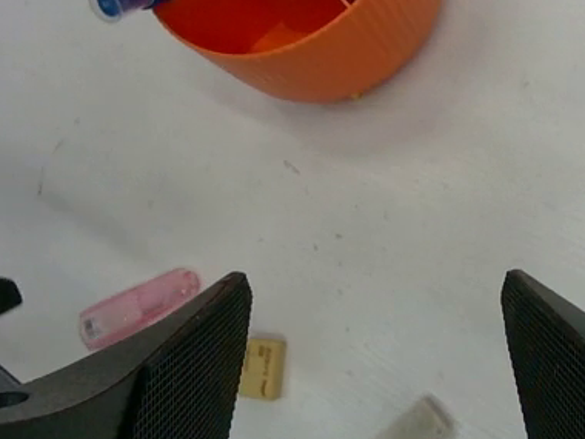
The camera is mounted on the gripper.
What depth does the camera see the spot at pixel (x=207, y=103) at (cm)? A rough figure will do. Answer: Approximately 40 centimeters.
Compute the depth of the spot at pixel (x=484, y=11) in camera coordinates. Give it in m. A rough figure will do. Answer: Approximately 0.33 meters.
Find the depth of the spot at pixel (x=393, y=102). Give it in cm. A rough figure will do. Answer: Approximately 35 centimeters.
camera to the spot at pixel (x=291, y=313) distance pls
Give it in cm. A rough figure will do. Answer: Approximately 35 centimeters.
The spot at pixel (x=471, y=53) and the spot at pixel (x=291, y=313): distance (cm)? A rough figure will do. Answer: Approximately 18 centimeters.
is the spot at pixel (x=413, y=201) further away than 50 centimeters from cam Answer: No.
